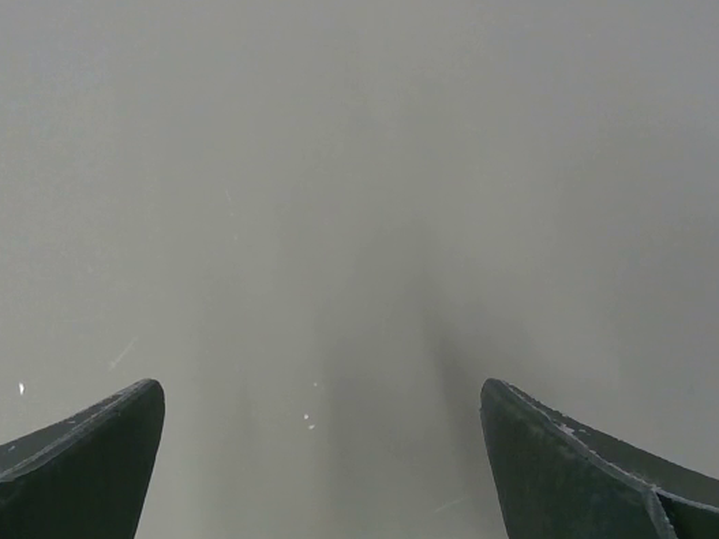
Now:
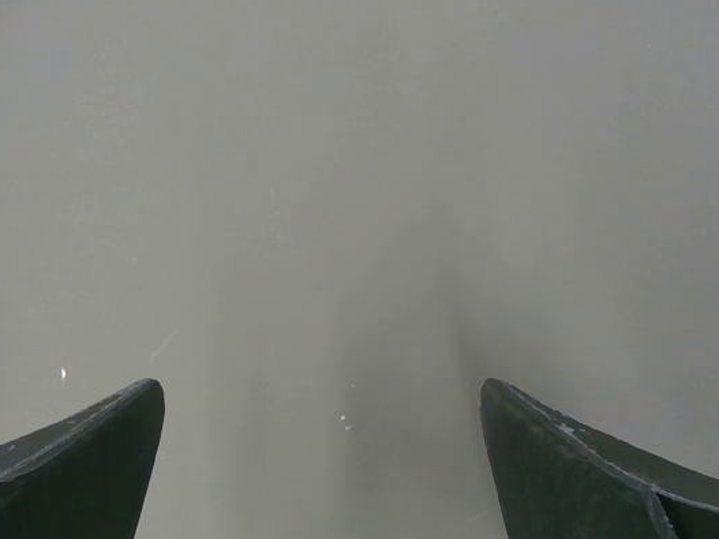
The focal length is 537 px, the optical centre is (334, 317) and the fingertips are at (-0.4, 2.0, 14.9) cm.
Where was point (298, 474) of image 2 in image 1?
[274, 476]
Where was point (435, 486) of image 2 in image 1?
[411, 481]
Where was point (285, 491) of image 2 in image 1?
[264, 494]
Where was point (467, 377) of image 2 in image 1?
[441, 375]
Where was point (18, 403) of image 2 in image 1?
out of view
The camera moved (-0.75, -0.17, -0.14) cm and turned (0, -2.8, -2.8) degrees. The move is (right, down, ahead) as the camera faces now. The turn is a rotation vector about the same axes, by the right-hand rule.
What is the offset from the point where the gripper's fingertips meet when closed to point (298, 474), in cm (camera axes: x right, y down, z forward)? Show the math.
Same point in image 1: (274, 476)
Lens distortion: small
Corrected for the turn = (274, 476) rotated by (0, 2.8, 2.8) degrees = (293, 473)
Shift in x = 293 − 298 = -5 px, too small to triangulate
Depth by eye ≈ 24.1 cm
Right of the camera = (x − centre x) × depth / focal length = (298 − 334) × 24.1 / 537 = -1.6 cm
Down from the camera = (y − centre y) × depth / focal length = (474 − 317) × 24.1 / 537 = 7.0 cm
Offset = (right, down, depth) − fingertips = (-1.6, 7.0, 24.1) − (-0.4, 2.0, 14.9) = (-1.2, 5.0, 9.2) cm
Between the fingers? no
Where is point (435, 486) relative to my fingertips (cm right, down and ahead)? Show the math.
Same point in image 1: (411, 481)
Lens distortion: small
Corrected for the turn = (411, 481) rotated by (0, 2.8, 2.8) degrees = (430, 487)
Shift in x = 430 − 435 = -5 px, too small to triangulate
Depth by eye ≈ 21.7 cm
Right of the camera = (x − centre x) × depth / focal length = (435 − 334) × 21.7 / 537 = 4.1 cm
Down from the camera = (y − centre y) × depth / focal length = (486 − 317) × 21.7 / 537 = 6.8 cm
Offset = (right, down, depth) − fingertips = (4.1, 6.8, 21.7) − (-0.4, 2.0, 14.9) = (4.5, 4.8, 6.8) cm
Between the fingers? no
